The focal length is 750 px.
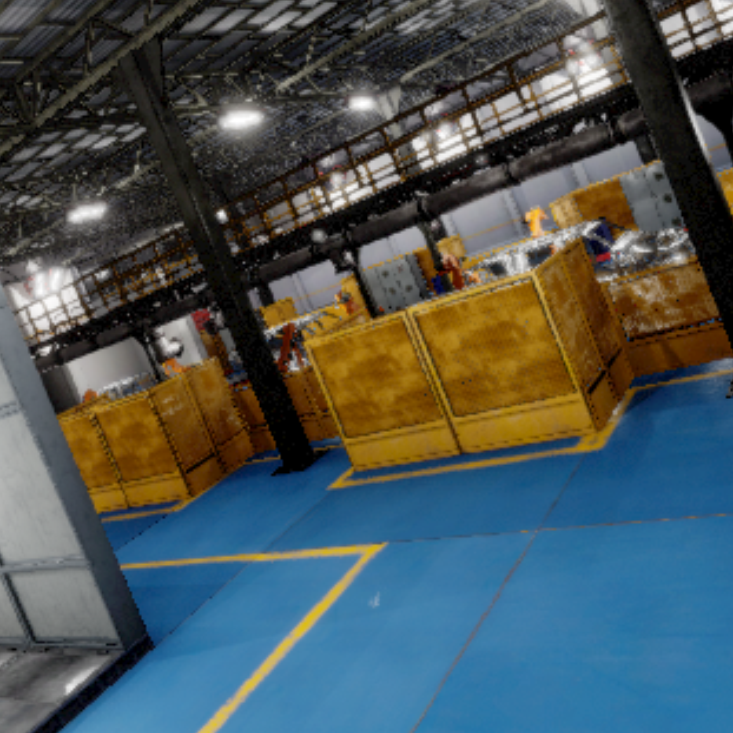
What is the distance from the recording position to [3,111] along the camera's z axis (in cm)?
1488

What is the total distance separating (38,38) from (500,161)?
9.35 metres

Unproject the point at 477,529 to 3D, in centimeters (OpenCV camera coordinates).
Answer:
(117, 174, 863)

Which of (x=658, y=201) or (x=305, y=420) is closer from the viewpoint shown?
(x=305, y=420)

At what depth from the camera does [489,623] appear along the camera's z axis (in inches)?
267

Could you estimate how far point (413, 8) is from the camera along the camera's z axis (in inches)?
694

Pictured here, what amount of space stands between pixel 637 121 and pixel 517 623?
9653 millimetres

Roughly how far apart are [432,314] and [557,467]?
2.66m

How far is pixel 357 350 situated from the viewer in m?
11.5

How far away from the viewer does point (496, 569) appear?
300 inches

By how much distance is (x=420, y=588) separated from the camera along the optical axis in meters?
7.81

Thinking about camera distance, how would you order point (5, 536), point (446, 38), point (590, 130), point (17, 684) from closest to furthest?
1. point (17, 684)
2. point (5, 536)
3. point (590, 130)
4. point (446, 38)

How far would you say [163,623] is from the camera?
367 inches

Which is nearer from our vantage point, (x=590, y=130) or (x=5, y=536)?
(x=5, y=536)

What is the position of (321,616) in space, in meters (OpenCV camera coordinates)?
(-0.50, 2.52, 8.00)

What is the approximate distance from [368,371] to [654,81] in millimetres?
5461

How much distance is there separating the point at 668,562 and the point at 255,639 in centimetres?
407

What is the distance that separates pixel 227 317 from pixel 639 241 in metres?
8.98

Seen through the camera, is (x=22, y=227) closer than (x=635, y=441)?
No

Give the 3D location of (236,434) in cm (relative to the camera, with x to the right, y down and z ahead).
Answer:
(-279, 138, 1593)

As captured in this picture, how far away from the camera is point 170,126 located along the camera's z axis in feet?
42.2

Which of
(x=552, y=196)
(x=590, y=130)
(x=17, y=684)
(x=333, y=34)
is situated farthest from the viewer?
(x=552, y=196)

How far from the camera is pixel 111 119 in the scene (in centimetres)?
1639
